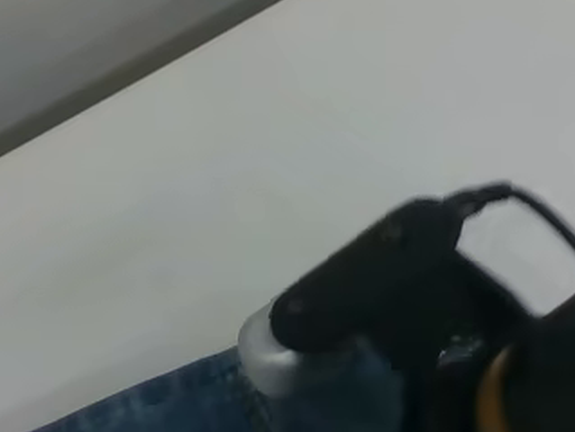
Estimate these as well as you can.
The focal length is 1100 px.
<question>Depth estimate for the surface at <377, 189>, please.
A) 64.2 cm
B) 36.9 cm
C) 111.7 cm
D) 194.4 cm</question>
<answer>A) 64.2 cm</answer>
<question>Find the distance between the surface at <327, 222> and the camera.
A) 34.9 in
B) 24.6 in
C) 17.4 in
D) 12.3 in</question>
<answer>B) 24.6 in</answer>
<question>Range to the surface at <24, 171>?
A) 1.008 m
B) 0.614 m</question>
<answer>B) 0.614 m</answer>
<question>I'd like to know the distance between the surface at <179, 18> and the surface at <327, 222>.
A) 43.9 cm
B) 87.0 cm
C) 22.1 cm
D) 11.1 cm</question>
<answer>C) 22.1 cm</answer>
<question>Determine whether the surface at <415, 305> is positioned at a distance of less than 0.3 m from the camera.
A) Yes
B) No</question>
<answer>B) No</answer>
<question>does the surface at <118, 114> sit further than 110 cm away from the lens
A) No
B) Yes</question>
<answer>A) No</answer>
